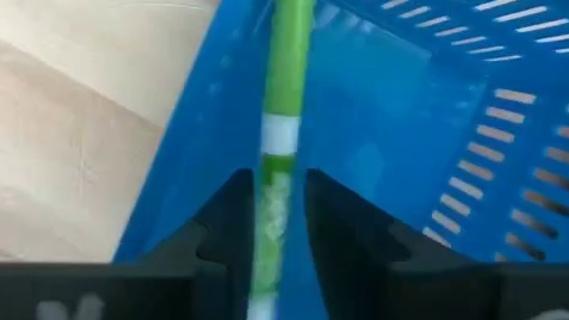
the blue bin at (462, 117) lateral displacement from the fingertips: right 2.8 in
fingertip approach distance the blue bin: 1.4 in
